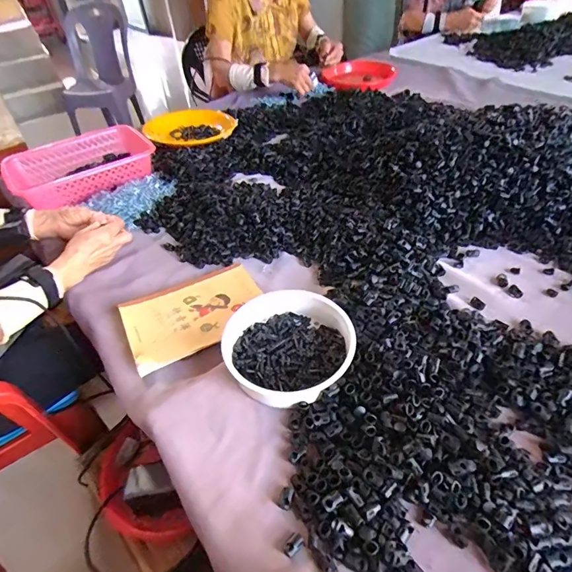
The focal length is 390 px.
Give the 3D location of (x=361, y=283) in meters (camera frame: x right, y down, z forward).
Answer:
(0.112, -0.003, 0.582)

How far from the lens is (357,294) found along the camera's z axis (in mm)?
563

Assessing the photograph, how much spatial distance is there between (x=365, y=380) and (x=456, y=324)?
155 mm

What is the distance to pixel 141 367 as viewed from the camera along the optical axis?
1.736 feet

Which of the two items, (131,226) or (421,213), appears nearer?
(421,213)

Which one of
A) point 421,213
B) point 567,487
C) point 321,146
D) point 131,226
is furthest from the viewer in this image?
point 321,146

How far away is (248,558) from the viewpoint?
36.2 cm

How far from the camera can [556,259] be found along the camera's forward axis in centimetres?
61.8

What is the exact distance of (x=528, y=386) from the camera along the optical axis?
44.8cm

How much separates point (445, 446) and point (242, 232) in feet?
1.55

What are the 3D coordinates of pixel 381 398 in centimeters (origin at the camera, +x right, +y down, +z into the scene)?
(10.7, 12.6, 44.1)

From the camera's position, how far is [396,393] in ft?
1.45

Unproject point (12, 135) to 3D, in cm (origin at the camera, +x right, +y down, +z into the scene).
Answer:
(-88.6, -48.9, 127.6)

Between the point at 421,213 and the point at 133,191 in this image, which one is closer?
the point at 421,213

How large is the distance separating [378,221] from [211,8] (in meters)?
0.87

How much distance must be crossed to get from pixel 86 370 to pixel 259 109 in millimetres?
796

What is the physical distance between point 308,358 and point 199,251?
307 millimetres

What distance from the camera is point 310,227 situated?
70.9cm

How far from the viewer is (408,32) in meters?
1.67

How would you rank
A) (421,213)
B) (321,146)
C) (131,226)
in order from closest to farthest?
(421,213) → (131,226) → (321,146)

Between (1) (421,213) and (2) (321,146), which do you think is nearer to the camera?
(1) (421,213)

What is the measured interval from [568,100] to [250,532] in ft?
4.45

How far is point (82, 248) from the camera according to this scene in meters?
0.64
